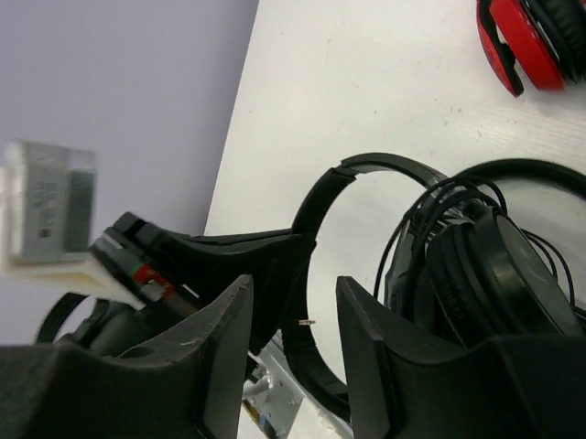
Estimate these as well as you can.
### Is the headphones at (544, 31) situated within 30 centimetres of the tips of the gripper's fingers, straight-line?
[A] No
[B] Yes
[B]

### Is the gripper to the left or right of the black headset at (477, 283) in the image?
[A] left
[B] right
[A]

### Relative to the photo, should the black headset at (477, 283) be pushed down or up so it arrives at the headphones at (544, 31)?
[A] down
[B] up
[B]

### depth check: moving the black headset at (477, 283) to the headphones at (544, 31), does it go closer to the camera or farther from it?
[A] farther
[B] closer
[A]

